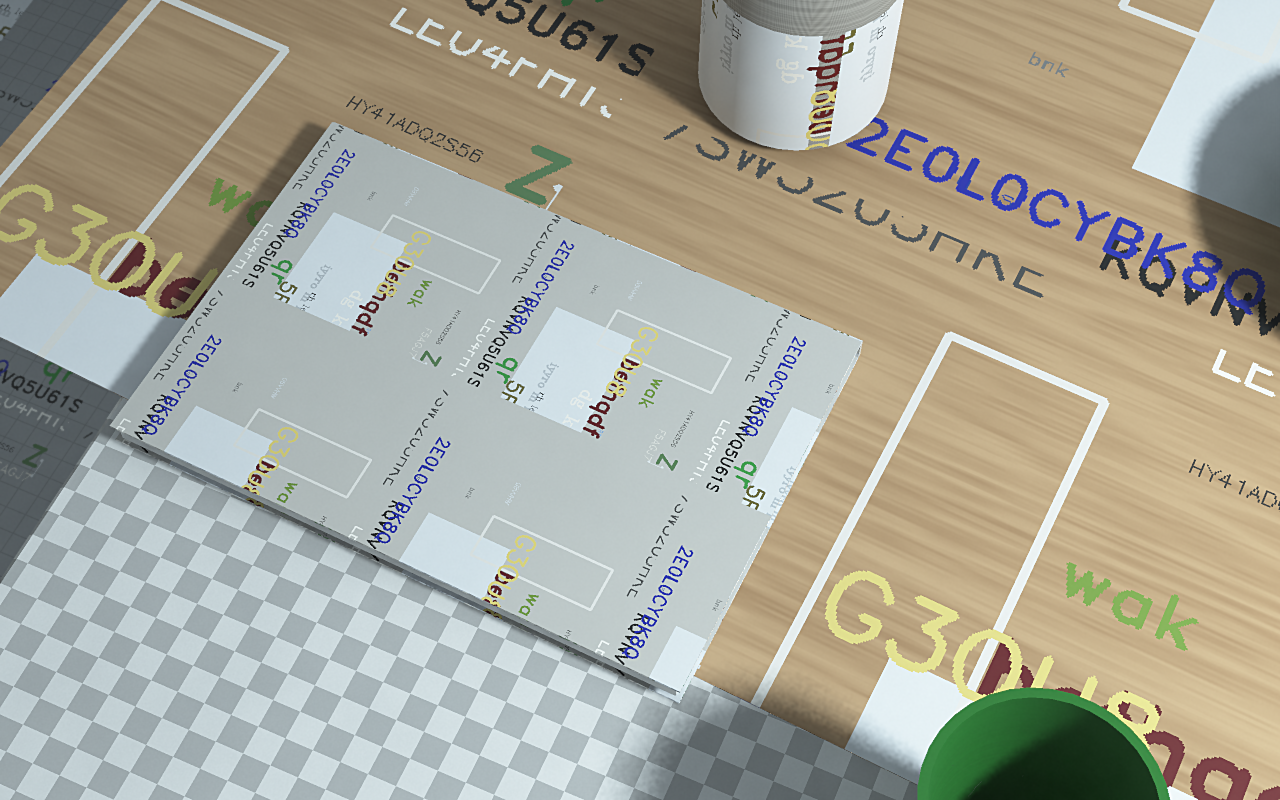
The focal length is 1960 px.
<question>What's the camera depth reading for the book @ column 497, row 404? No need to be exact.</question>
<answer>27 in.</answer>
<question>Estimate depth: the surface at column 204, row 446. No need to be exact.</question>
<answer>26 in.</answer>
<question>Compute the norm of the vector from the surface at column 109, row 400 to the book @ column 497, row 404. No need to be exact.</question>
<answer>36 in.</answer>
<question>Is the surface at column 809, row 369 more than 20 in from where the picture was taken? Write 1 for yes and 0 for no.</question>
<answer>1</answer>
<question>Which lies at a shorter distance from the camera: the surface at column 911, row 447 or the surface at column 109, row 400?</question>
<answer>The surface at column 911, row 447.</answer>
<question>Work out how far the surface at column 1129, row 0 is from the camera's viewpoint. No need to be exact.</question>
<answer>31 in.</answer>
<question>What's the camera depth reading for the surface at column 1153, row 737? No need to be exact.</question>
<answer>25 in.</answer>
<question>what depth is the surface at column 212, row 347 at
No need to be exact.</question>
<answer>27 in.</answer>
